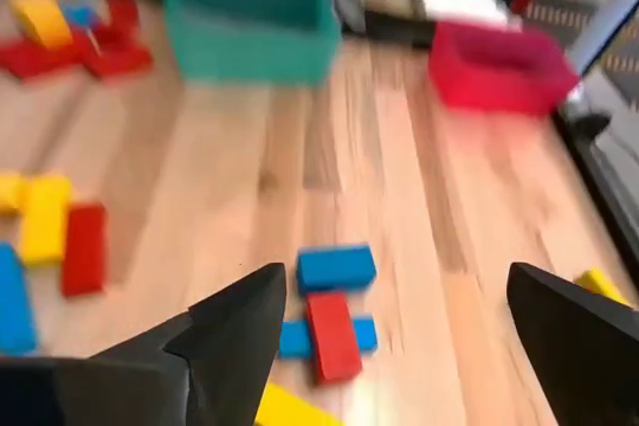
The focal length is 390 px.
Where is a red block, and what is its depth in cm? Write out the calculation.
Position in the image: (335, 341)
Edge pixels: (327, 293), (340, 380)
Size in pixels = √((340 - 327)² + (380 - 293)²) = 88 px
Real size ≈ 6.3 cm
Distance = focal length · real size / size in pixels = 390 · 6.3 / 88 = 27.9 cm
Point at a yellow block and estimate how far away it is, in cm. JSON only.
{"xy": [49, 188], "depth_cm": 30.2}
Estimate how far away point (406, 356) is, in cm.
30.8
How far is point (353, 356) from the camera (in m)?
0.28
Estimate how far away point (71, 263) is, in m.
0.28
